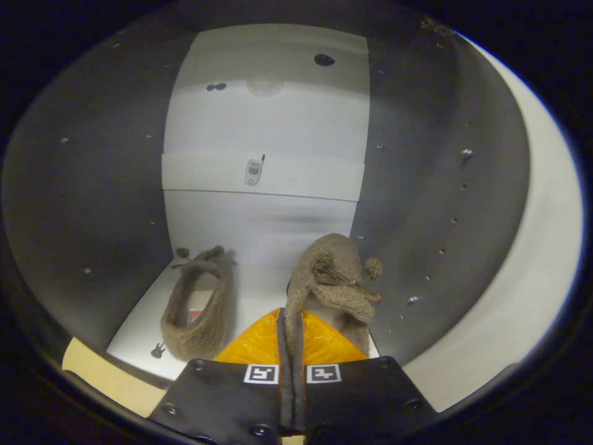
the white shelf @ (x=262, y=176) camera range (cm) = 32.9
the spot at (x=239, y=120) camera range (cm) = 28.8
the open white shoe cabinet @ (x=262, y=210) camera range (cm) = 35.3
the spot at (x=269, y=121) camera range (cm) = 29.3
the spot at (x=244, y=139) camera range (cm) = 30.2
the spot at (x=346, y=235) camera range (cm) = 38.3
